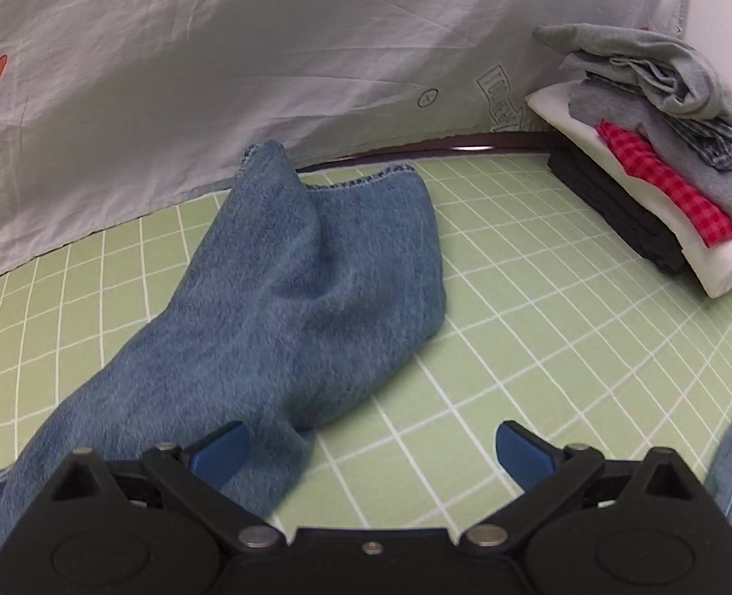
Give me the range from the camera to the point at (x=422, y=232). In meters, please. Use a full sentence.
The estimated depth of the point at (x=422, y=232) from the camera is 0.298 m.
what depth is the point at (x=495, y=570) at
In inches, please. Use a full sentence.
The camera sees the point at (x=495, y=570) at a depth of 1.7 in.
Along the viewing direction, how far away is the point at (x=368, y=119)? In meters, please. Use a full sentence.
Relative to the camera, the point at (x=368, y=119) sits at a depth of 0.374 m.
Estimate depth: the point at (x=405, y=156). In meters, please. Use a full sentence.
In this image, the depth of the point at (x=405, y=156) is roughly 0.439 m.
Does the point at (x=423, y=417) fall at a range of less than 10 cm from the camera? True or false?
false
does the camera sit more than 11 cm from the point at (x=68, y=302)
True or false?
true
